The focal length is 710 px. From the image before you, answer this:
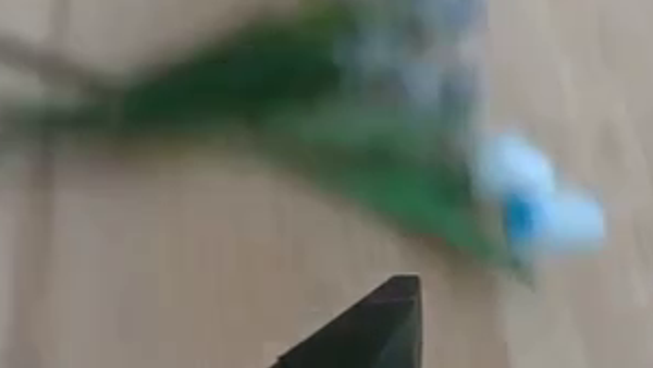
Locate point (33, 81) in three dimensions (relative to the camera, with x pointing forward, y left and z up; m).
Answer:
(0.293, 0.107, 0.039)

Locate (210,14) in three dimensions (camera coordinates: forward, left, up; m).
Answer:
(0.339, 0.051, 0.078)

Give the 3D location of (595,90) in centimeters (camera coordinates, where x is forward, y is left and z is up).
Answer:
(43.0, -17.3, 6.1)

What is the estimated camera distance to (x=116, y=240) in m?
0.276

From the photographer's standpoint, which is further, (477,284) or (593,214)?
(477,284)

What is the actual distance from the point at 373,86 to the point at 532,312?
0.437 feet

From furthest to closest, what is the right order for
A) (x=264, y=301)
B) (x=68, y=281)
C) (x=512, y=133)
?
(x=512, y=133) > (x=264, y=301) > (x=68, y=281)

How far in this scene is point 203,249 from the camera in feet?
0.942

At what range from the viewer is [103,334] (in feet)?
0.854

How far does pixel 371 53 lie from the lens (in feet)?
1.070

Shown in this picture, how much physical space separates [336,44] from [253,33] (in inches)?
1.44

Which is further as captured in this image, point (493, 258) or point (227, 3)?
point (227, 3)

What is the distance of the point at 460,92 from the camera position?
32.7 centimetres

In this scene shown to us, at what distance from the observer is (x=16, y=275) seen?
25.9 centimetres

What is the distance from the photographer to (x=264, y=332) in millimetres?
280

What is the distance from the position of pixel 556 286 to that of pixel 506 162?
76mm

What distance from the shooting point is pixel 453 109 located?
0.323 metres

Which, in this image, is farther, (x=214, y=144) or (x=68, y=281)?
(x=214, y=144)

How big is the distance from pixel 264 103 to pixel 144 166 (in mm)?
54

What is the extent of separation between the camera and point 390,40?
0.329 meters

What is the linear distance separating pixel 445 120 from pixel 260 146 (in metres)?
0.082

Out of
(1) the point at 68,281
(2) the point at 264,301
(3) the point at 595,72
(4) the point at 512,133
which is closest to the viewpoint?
(1) the point at 68,281

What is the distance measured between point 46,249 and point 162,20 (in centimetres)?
11.5
